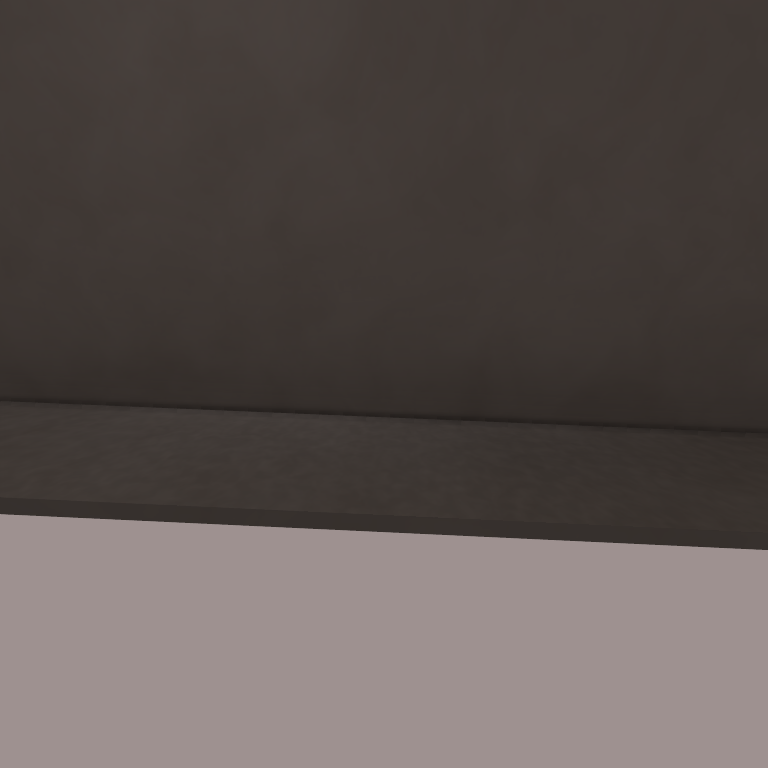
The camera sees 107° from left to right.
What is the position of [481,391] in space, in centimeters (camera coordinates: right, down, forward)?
(40.1, 3.1, 117.0)

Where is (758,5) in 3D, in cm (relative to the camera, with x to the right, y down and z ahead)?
(107.4, -108.6, 81.6)

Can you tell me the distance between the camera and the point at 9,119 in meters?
0.936

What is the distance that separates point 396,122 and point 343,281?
0.518m

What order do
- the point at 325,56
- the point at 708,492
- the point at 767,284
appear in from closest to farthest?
the point at 708,492
the point at 325,56
the point at 767,284

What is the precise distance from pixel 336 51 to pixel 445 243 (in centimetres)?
64.6

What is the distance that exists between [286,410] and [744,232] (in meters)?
1.795

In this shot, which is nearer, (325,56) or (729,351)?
(325,56)

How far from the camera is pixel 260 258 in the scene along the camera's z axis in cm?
104.2

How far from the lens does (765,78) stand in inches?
33.94

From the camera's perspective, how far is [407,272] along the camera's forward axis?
41.11 inches

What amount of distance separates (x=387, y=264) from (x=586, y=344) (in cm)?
82.7

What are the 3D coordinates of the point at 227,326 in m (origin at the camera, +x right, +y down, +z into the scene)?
(-0.615, -0.226, 1.116)

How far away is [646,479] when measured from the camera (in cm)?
84.4

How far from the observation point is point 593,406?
1178mm

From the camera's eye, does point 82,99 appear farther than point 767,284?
No

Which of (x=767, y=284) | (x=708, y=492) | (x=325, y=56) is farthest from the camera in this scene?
(x=767, y=284)

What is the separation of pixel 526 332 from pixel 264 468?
3.404 ft

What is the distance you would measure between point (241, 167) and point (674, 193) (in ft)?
4.785

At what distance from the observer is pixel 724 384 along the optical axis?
113.9 centimetres

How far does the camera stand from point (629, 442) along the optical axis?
1.070 metres

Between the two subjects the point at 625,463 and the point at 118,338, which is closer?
the point at 625,463

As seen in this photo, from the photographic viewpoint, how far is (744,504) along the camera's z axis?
2.464ft
